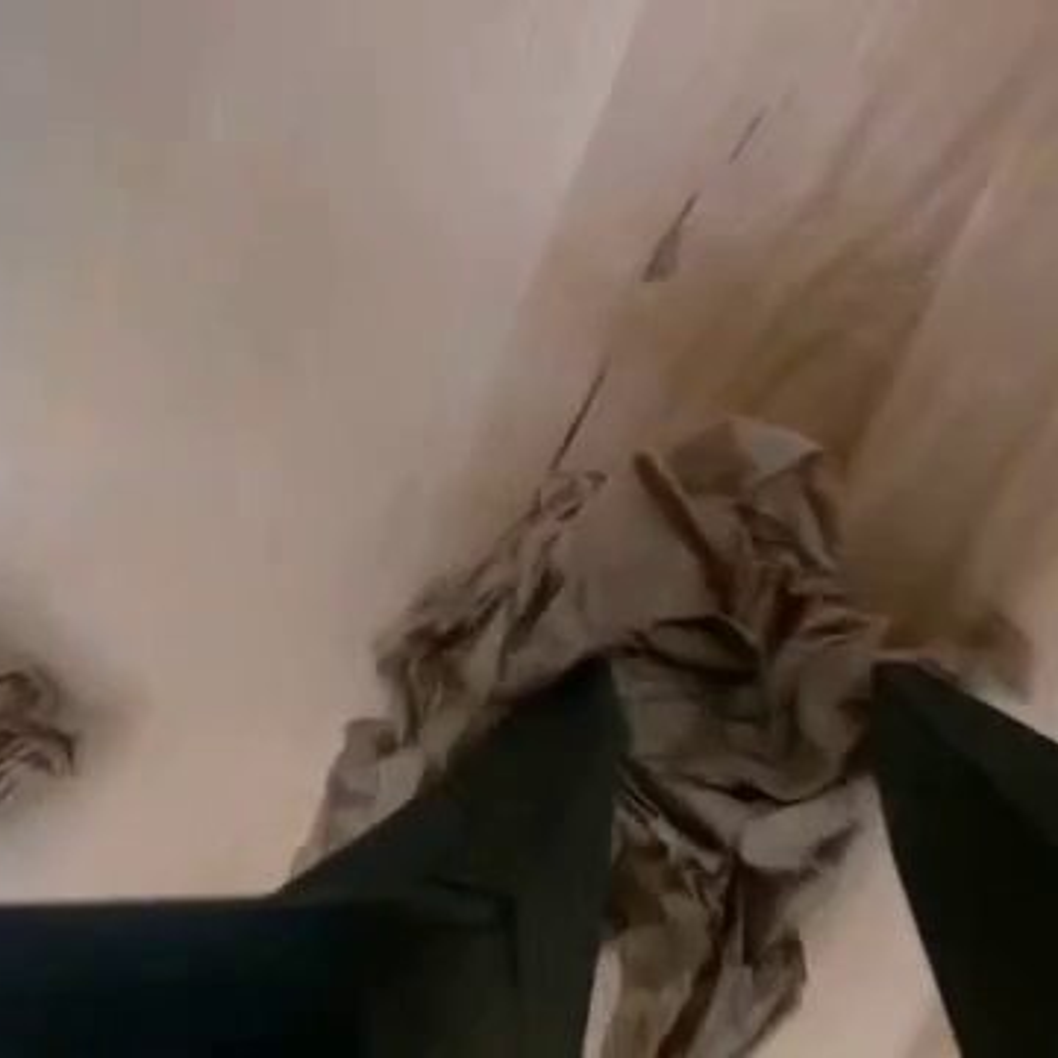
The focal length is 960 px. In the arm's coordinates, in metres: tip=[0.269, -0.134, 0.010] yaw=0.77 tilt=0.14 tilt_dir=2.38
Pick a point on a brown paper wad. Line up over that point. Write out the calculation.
Brown paper wad: at (703, 636)
Where the gripper would land: (753, 704)
Error right in the picture ~ -0.006 m
Error up in the picture ~ 0.007 m
Picture right, in the arm's axes = (cos(yaw), sin(yaw)) = (cos(0.77), sin(0.77)) = (0.718, 0.696)
Picture up, in the arm's axes = (-sin(yaw), cos(yaw)) = (-0.696, 0.718)
Move = error right * picture right + error up * picture up = -0.006 * (0.718, 0.696) + 0.007 * (-0.696, 0.718) = (-0.009, 0.001) m
New position = tip + move = (0.269, -0.134) + (-0.009, 0.001) = (0.260, -0.133) m
Distance to move = sqrt((-0.009)**2 + 0.001**2) = 0.009 m
Lined up to begin with (within 0.02 m)? 0.009 < 0.02, so yes
